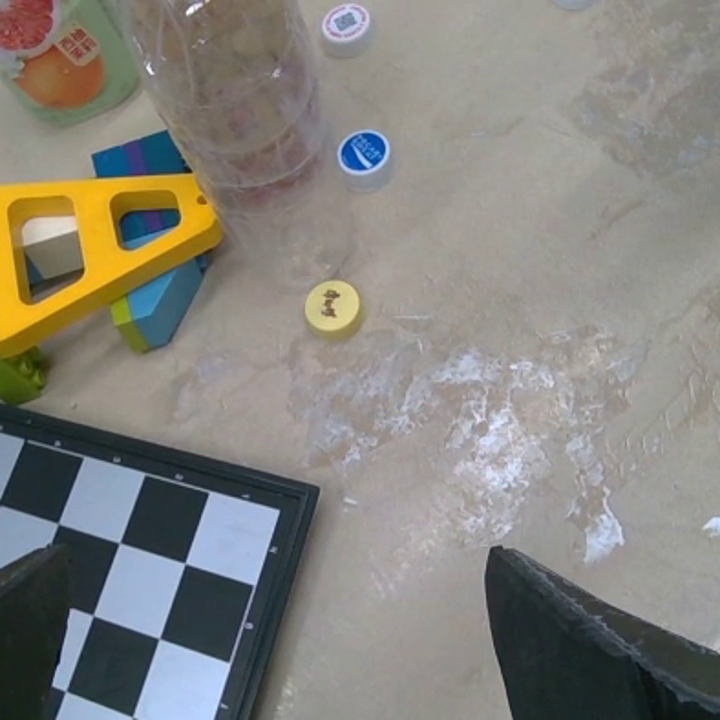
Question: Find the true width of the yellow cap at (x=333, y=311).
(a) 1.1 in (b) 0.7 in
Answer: a

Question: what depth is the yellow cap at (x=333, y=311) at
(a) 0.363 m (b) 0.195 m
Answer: a

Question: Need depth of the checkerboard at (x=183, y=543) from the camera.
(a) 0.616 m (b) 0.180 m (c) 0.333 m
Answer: c

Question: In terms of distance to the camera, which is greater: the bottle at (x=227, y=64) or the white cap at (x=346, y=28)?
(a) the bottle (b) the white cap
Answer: b

